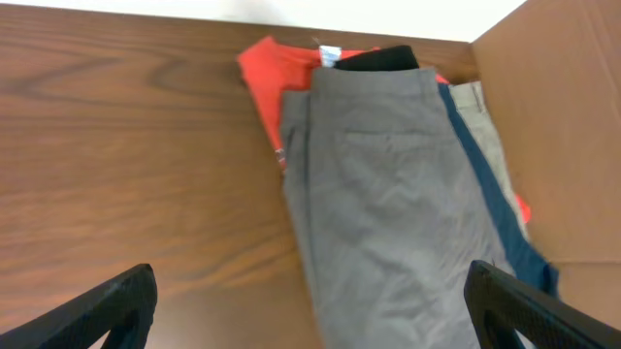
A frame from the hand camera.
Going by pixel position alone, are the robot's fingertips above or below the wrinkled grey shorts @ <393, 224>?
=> below
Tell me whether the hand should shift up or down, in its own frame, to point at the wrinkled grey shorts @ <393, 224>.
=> down
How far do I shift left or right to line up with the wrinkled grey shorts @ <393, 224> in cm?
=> 10.5cm right
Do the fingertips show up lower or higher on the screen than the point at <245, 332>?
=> higher
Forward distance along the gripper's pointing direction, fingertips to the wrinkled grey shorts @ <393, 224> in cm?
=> 25.9cm
